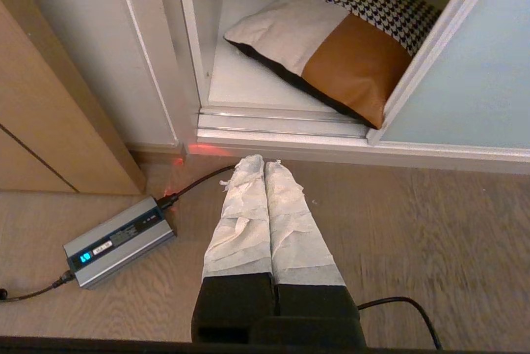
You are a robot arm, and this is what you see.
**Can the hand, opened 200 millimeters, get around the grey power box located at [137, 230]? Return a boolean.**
True

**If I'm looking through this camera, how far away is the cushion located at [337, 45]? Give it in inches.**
Roughly 26.5 inches

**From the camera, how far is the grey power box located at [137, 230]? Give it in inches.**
Roughly 26.5 inches

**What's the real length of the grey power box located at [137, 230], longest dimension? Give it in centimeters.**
Roughly 21.1 centimeters

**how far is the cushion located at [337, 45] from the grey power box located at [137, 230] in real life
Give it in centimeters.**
Roughly 57.6 centimeters

